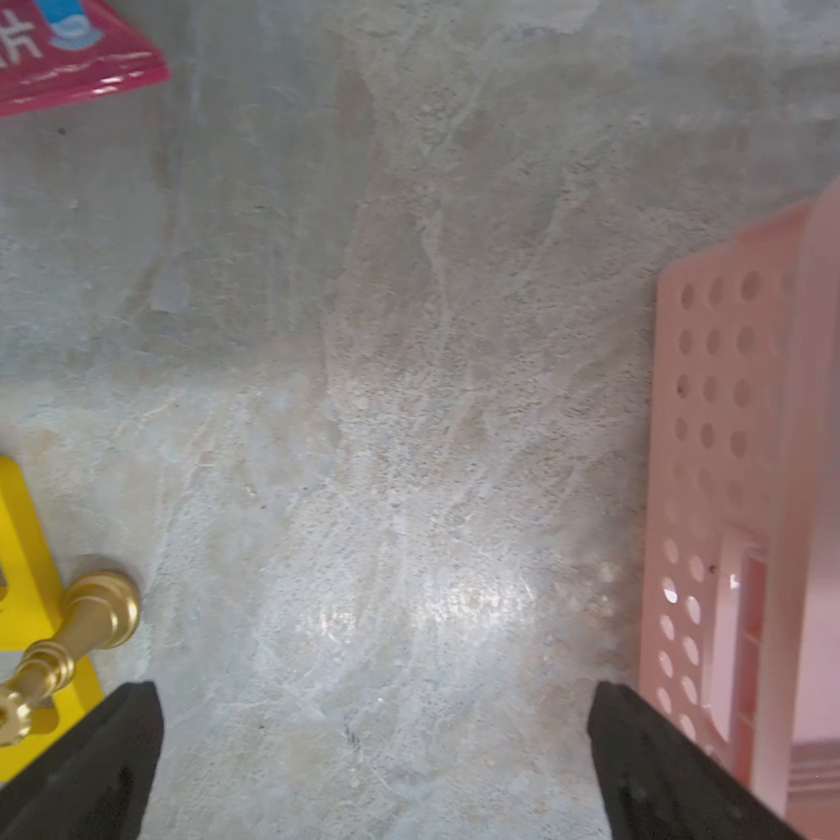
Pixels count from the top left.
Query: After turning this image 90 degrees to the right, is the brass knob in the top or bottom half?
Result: top
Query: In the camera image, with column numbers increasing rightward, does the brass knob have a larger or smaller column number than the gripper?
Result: smaller
